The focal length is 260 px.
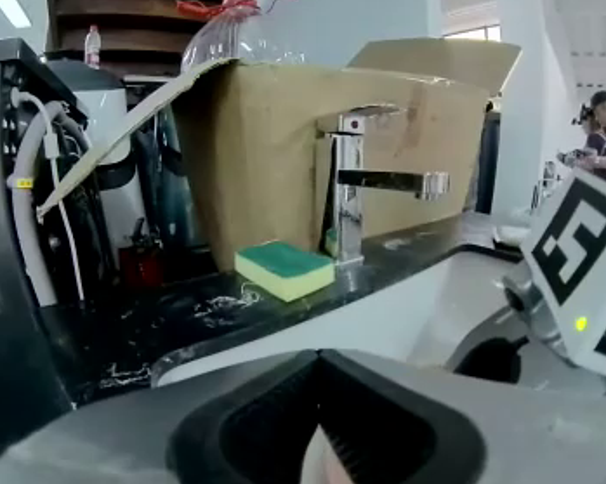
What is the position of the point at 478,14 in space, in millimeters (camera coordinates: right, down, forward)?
(2878, -3641, 2836)

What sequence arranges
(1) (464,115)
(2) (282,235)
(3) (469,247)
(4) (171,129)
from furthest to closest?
(4) (171,129)
(1) (464,115)
(3) (469,247)
(2) (282,235)

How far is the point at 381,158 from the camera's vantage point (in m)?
0.352

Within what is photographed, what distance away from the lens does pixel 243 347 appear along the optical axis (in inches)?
7.79

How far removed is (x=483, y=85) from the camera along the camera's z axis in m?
0.473

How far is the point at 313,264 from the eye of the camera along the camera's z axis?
0.806 feet

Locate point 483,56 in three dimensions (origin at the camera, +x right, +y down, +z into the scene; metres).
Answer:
(0.472, -0.473, 0.496)

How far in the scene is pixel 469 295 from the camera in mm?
344

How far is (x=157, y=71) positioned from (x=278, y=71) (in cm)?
209.3

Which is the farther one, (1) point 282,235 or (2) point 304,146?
(1) point 282,235

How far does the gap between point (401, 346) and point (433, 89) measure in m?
0.381

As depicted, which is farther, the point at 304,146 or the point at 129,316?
the point at 304,146

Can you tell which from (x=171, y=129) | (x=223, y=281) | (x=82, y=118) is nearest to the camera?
(x=223, y=281)

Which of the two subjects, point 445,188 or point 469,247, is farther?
point 469,247

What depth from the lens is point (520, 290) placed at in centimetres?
12.2

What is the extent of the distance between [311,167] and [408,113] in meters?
0.181

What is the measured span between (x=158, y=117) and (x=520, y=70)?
6.158 feet

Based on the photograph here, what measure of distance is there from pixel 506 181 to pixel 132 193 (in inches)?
69.86

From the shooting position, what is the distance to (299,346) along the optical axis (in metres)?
0.232

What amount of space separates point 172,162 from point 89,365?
1.198m

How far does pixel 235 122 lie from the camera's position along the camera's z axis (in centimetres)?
26.9

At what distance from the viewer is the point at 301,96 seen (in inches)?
10.19

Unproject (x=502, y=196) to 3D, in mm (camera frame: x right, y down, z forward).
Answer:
(1044, -217, 1155)
